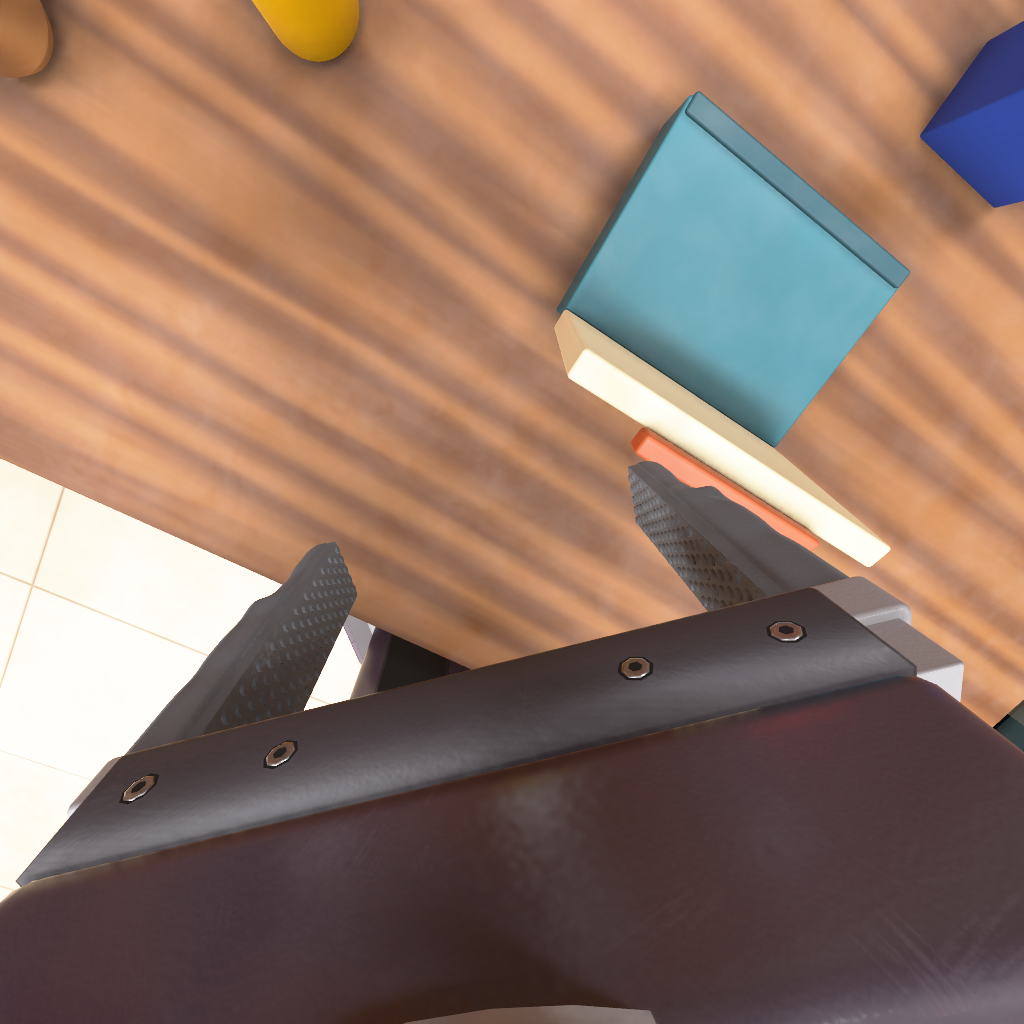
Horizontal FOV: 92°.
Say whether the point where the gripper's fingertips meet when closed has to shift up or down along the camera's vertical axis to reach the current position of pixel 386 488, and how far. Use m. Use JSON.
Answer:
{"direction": "up", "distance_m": 0.026}

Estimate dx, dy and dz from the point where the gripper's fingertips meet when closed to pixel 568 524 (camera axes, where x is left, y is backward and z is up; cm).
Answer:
(-5.6, -22.3, -0.3)

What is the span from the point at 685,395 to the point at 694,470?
3.62 inches

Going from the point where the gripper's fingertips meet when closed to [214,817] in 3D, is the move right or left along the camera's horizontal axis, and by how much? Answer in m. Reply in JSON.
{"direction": "left", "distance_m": 0.028}

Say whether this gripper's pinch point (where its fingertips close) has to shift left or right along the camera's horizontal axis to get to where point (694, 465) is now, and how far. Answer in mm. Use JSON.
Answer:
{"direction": "right", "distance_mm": 86}

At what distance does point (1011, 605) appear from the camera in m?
0.464

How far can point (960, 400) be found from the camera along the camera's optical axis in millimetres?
391

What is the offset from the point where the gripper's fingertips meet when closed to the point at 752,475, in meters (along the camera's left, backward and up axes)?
(-0.116, -0.034, 0.024)

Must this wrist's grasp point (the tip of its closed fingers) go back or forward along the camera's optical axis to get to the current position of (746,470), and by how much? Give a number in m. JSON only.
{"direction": "forward", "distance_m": 0.033}

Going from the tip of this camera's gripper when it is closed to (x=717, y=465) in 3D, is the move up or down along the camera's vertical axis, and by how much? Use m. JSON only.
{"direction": "up", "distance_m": 0.028}

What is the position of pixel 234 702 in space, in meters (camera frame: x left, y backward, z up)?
(0.060, -0.107, -0.041)

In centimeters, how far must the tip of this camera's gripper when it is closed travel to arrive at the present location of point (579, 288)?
19.6

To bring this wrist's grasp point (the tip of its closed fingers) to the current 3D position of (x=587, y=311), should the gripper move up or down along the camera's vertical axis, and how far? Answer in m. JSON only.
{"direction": "up", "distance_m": 0.134}

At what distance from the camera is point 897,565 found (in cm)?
44.1

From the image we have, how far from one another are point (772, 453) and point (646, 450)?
139 millimetres

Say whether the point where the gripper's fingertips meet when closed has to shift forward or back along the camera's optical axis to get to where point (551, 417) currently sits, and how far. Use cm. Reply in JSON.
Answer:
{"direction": "forward", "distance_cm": 19.2}

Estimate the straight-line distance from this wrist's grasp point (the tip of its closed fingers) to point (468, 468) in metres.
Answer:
0.208

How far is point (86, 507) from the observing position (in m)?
1.209

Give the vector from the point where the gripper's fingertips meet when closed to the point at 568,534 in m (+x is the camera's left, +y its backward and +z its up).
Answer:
(-0.056, -0.227, -0.011)

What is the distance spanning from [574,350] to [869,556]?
174mm
